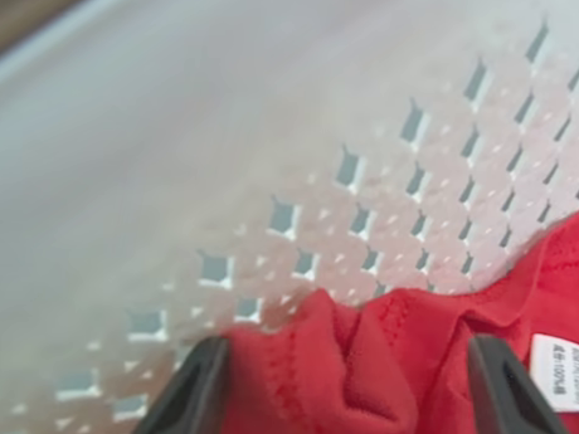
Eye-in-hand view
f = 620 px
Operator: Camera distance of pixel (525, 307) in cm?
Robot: 14.5
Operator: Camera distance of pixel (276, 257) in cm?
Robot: 10.8
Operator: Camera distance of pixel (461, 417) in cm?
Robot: 11.8
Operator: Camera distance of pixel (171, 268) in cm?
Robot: 9.3
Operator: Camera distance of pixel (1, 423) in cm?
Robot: 8.7
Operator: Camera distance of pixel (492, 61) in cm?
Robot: 10.6
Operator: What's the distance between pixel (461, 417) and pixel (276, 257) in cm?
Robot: 5.1
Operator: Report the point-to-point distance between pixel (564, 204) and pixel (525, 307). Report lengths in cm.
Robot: 3.1
